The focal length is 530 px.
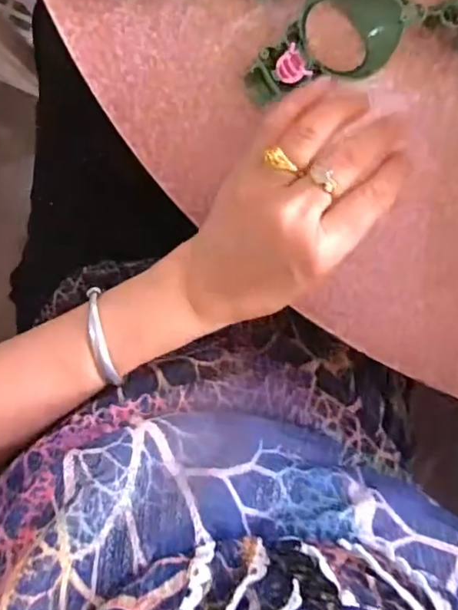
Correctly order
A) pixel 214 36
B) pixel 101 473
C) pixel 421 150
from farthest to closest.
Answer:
pixel 421 150, pixel 214 36, pixel 101 473

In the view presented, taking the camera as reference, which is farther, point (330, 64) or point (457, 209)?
point (457, 209)

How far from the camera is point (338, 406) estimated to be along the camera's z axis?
1.199 ft

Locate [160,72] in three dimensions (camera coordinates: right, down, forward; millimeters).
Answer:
(-43, -146, 309)

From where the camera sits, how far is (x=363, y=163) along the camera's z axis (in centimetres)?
26.9

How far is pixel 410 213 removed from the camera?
352 millimetres

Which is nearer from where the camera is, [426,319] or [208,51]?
[208,51]

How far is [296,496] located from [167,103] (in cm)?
22.8

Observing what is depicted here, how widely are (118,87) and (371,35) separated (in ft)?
0.509

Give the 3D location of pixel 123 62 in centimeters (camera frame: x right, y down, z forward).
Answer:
(-6.5, -15.2, 30.4)

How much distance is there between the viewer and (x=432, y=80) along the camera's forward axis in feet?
1.107

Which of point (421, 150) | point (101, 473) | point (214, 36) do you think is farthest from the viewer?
point (421, 150)

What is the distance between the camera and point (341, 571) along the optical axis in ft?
0.747

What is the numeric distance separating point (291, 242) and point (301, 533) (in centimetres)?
13.0

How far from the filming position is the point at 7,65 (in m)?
0.797

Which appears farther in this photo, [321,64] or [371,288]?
[371,288]

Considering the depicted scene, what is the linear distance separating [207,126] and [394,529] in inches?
9.20

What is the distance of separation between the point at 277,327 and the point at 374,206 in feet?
0.494

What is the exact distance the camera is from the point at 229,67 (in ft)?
1.034

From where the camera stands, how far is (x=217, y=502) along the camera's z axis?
258 millimetres

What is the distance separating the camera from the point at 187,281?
1.004ft

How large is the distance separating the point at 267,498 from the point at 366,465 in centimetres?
8.5

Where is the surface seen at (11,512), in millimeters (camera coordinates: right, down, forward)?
(-96, 88, 235)
